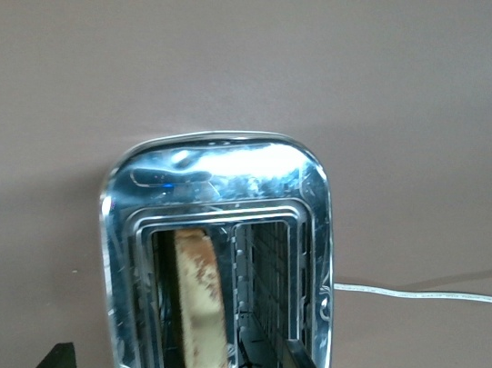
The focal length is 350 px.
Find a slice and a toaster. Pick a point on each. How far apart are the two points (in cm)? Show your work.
Slice: at (199, 283), depth ≈ 21.9 cm
Toaster: at (250, 190), depth ≈ 22.0 cm
Difference in the image plane ≈ 6.6 cm
Depth difference = 22.0 − 21.9 = 0.1 cm
Straight-line distance = √(difference in the image plane² + depth difference²) = √(6.6² + 0.1²) = 6.6 cm
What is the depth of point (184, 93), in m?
0.379
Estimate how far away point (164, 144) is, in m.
0.219
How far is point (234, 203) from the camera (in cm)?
22.1
